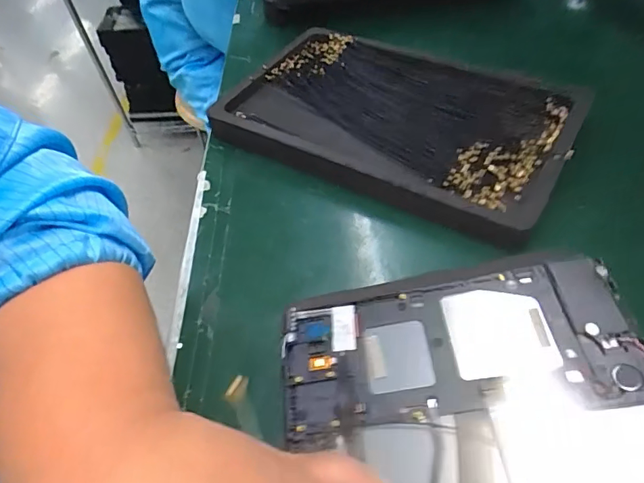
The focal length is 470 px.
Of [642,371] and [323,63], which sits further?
[323,63]

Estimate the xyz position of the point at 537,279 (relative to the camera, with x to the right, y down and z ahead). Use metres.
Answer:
(0.099, 0.017, 0.215)

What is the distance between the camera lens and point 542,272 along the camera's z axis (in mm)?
216

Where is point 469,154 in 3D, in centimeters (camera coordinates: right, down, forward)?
(10.0, -5.9, 31.9)

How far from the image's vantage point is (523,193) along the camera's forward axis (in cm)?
29.5

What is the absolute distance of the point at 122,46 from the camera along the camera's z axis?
1.375m

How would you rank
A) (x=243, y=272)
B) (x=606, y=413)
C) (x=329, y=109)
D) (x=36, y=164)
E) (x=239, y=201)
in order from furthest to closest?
(x=329, y=109) → (x=239, y=201) → (x=243, y=272) → (x=36, y=164) → (x=606, y=413)

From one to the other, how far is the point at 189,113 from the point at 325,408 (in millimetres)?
829

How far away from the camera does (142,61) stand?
1389 millimetres

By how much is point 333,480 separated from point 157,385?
0.236ft

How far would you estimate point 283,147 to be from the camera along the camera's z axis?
33.2cm

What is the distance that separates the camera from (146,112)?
60.01 inches

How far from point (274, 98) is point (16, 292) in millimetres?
254

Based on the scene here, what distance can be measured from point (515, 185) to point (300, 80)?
0.636 feet

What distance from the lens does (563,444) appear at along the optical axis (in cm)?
17.7

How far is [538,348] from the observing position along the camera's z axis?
200 millimetres

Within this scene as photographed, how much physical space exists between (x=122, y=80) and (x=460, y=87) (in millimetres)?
1374

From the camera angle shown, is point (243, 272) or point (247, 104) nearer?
point (243, 272)

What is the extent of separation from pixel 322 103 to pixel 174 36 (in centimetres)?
54.2

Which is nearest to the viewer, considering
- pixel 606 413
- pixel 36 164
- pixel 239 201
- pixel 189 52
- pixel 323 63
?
pixel 606 413

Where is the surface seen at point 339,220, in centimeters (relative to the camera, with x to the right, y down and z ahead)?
(1.1, -1.4, 30.8)

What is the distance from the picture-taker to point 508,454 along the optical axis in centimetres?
17.7

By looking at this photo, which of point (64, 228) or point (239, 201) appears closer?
point (64, 228)
